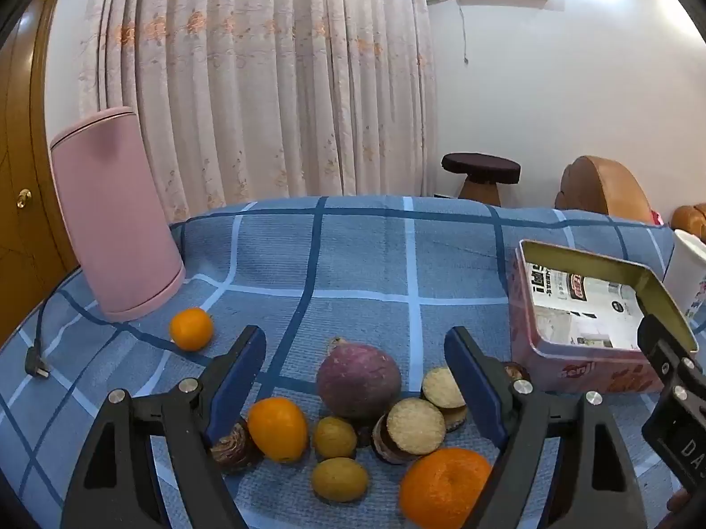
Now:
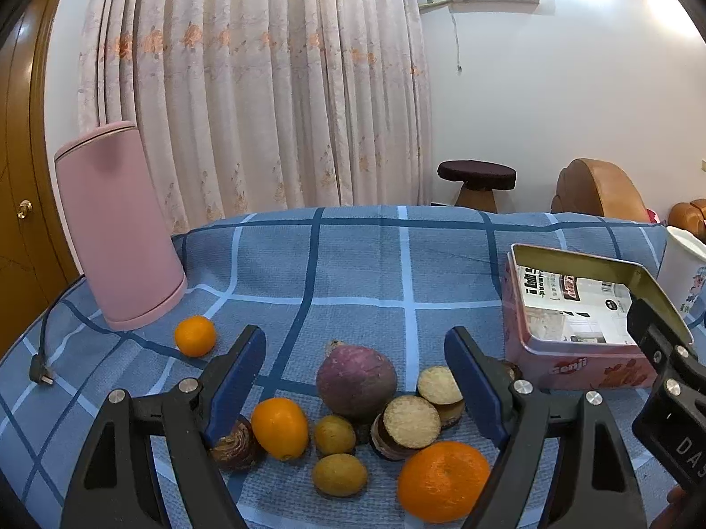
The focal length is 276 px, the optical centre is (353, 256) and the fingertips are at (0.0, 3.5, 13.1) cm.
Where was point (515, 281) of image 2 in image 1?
[524, 279]
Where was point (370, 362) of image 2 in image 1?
[374, 363]
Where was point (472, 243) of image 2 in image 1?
[478, 237]
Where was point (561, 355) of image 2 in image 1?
[569, 358]
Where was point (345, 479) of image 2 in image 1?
[345, 485]
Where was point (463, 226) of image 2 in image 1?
[470, 220]
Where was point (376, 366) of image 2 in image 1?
[380, 366]
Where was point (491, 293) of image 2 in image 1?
[497, 290]
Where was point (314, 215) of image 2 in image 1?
[317, 204]
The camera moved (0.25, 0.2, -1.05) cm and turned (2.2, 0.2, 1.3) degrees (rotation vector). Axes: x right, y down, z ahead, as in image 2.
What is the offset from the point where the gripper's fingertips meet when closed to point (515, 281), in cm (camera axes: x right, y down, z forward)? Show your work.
Match in image 1: (524, 279)
Lens distortion: too large to triangulate
Depth by eye ≈ 21.2 cm
Right of the camera ≈ 14.3 cm
Down from the camera ≈ 2.3 cm
Offset = (right, down, depth) − fingertips = (14.3, 2.3, 21.2) − (0.0, 3.5, 13.1) = (14.3, -1.2, 8.1) cm
Would closing now pinch that exact spot? no
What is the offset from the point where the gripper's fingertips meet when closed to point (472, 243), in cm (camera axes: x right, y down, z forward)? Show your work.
Match in image 1: (478, 237)
Lens distortion: small
Corrected for the turn = (478, 237) rotated by (-2.2, -0.2, -1.3) degrees = (476, 245)
Parallax in x = 476 − 472 = 4 px, too small to triangulate
Depth by eye ≈ 29.8 cm
Right of the camera ≈ 13.7 cm
Down from the camera ≈ -1.5 cm
Offset = (right, down, depth) − fingertips = (13.7, -1.5, 29.8) − (0.0, 3.5, 13.1) = (13.7, -5.0, 16.7) cm
Would closing now pinch that exact spot? no
